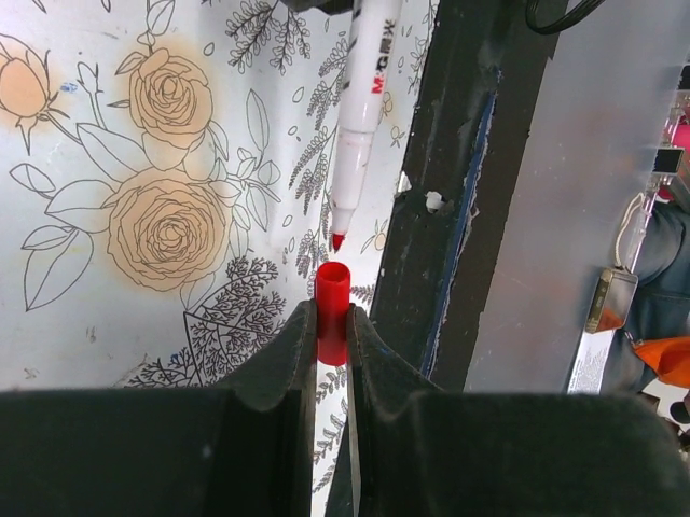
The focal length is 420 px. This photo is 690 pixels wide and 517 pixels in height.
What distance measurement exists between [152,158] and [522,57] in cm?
23.6

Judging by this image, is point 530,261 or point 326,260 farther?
point 530,261

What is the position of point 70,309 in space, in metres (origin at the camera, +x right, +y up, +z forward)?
(-0.078, -0.014, 0.123)

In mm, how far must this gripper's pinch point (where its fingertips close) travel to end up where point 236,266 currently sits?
40

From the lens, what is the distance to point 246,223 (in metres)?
0.156

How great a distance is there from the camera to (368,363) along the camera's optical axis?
3.69 inches

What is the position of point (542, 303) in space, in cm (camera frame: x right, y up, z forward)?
(18.9, -3.7, 38.4)

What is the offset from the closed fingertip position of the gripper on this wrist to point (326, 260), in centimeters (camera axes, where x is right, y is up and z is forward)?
(-0.3, 1.9, 3.8)

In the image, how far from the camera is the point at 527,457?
3.1cm

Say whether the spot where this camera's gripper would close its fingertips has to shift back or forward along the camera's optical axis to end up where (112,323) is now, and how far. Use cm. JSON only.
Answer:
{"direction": "back", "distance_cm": 1.8}

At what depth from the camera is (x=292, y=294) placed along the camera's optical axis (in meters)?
0.179

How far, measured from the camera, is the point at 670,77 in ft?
1.644

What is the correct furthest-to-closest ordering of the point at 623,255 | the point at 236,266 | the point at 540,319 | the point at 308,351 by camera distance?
the point at 623,255 → the point at 540,319 → the point at 236,266 → the point at 308,351

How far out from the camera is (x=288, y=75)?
0.503ft

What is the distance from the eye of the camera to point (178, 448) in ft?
0.106

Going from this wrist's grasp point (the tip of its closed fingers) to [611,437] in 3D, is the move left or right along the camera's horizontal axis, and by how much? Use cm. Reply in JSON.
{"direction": "right", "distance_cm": 2.3}

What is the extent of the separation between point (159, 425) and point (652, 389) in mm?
1136

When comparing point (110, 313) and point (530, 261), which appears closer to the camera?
point (110, 313)

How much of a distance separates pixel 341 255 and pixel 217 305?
0.204 feet

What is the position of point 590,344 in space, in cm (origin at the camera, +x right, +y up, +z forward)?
(31.8, -10.3, 52.5)

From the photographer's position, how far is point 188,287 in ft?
0.479

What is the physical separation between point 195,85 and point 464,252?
0.190 meters

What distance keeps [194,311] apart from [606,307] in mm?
509

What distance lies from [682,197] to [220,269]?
0.806m

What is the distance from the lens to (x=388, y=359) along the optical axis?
0.319 ft

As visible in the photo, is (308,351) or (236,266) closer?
(308,351)

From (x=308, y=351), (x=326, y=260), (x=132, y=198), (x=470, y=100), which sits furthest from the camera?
(x=470, y=100)
